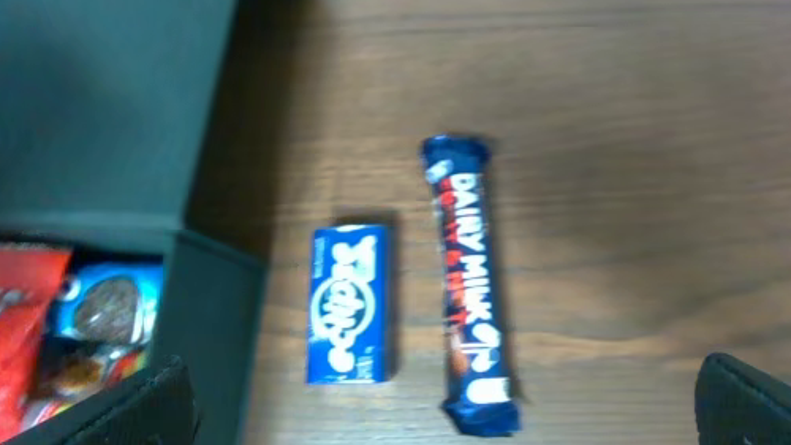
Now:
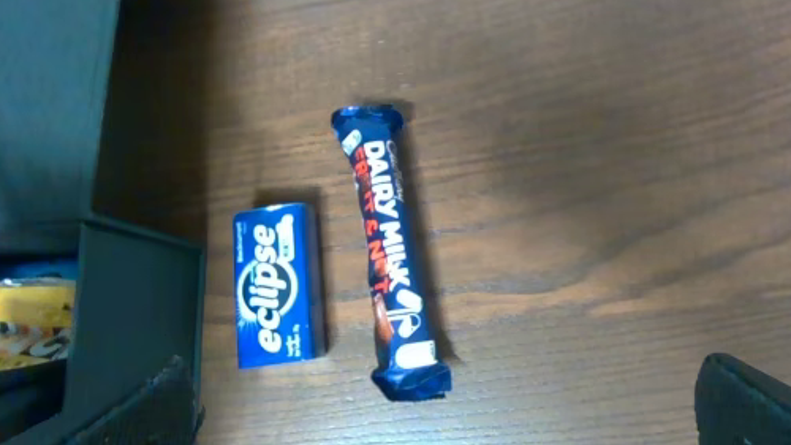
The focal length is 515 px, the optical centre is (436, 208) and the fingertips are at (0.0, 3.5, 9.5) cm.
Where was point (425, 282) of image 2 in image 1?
[500, 317]
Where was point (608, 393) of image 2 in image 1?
out of view
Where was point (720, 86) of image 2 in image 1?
out of view
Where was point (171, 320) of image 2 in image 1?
[232, 329]
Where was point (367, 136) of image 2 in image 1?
[458, 168]
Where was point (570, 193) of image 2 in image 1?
[647, 245]
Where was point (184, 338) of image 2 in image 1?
[242, 347]
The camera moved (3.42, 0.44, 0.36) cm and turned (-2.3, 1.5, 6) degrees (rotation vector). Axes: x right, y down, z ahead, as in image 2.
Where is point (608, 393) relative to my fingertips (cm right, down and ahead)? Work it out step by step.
Match in image 1: out of view, so can't triangulate
Depth by eye ≈ 23.4 cm
Right of the camera = (x - centre x) * depth / focal length = (608 - 436) * 23.4 / 515 = 7.8 cm
Down from the camera = (y - centre y) * depth / focal length = (393 - 208) * 23.4 / 515 = 8.4 cm
From the fingertips = (right, down, depth) - fingertips = (7.8, 8.4, 23.4) - (0.0, 3.5, 9.5) = (7.8, 4.9, 13.9) cm
Between the fingers? no
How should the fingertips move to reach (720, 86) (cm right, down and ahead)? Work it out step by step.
Match in image 1: out of view, so can't triangulate
Depth by eye ≈ 25.7 cm
Right of the camera = (x - centre x) * depth / focal length = (720 - 436) * 25.7 / 515 = 14.2 cm
Down from the camera = (y - centre y) * depth / focal length = (86 - 208) * 25.7 / 515 = -6.1 cm
From the fingertips = (right, down, depth) - fingertips = (14.2, -6.1, 25.7) - (0.0, 3.5, 9.5) = (14.2, -9.6, 16.2) cm
Between the fingers? no
